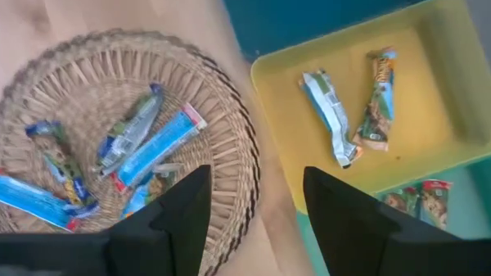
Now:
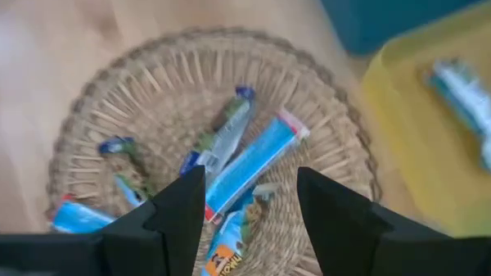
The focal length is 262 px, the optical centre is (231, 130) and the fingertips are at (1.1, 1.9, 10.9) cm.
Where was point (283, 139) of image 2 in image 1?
[184, 128]
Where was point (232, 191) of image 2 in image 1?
[140, 169]
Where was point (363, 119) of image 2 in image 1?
[250, 115]
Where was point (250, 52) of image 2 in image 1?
[165, 54]
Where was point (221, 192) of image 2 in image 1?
[132, 170]
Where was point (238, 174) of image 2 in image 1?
[146, 155]
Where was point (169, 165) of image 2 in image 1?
[93, 147]
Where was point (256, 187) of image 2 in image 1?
[156, 167]
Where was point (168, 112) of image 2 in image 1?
[92, 101]
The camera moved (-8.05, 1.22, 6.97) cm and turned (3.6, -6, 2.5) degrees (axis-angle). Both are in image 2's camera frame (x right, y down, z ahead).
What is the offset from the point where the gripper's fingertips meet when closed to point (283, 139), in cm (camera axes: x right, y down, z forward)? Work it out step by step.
Same point in image 1: (184, 128)
Lens distortion: small
Without the rotation = (184, 128) rotated by (-3.6, 6, -2.5) degrees = (212, 146)
Shift in x = 212 - 283 = -71 px
Pixels from centre = 212 - 231 = -19 px
Depth = (focal length * move right - pixels from centre * move ahead) / shift = (262 * (-8.05) - (-19) * 6.97) / (-71) = (-2109.1 - (-132.43)) / (-71) = -1976.67 / (-71) = 27.8 cm
Right of the camera = (x - centre x) * depth / focal length = (283 - 231) * 27.8 / 262 = 5.5 cm
Down from the camera = (y - centre y) * depth / focal length = (139 - 130) * 27.8 / 262 = 1.0 cm
Offset = (right, down, depth) - fingertips = (5.5, 1.0, 27.8) - (1.1, 1.9, 10.9) = (4.4, -0.9, 16.9) cm
Between the fingers? no
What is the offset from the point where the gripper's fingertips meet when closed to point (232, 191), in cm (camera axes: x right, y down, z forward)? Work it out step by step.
Same point in image 1: (140, 169)
Lens distortion: small
Without the rotation = (140, 169) rotated by (-3.6, 6, -2.5) degrees = (171, 188)
Shift in x = 171 - 232 = -61 px
Pixels from centre = 171 - 231 = -60 px
Depth = (focal length * move right - pixels from centre * move ahead) / shift = (262 * (-8.05) - (-60) * 6.97) / (-61) = (-2109.1 - (-418.2)) / (-61) = -1690.9 / (-61) = 27.7 cm
Right of the camera = (x - centre x) * depth / focal length = (232 - 231) * 27.7 / 262 = 0.1 cm
Down from the camera = (y - centre y) * depth / focal length = (191 - 130) * 27.7 / 262 = 6.4 cm
Offset = (right, down, depth) - fingertips = (0.1, 6.4, 27.7) - (1.1, 1.9, 10.9) = (-1.0, 4.5, 16.8) cm
Between the fingers? no
